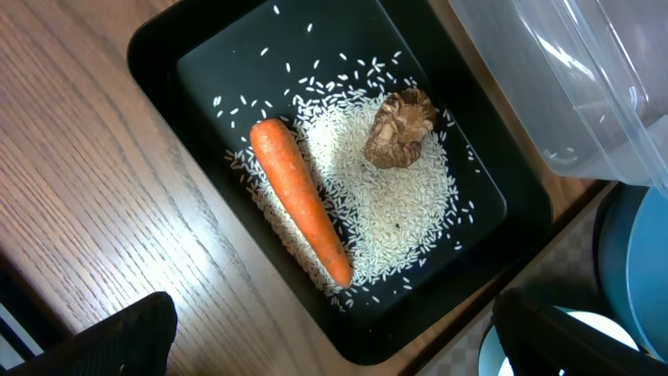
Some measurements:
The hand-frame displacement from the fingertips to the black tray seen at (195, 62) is 10.2 cm to the left, 4.7 cm up and 18.9 cm forward.
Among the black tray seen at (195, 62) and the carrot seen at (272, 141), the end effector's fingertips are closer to the carrot.
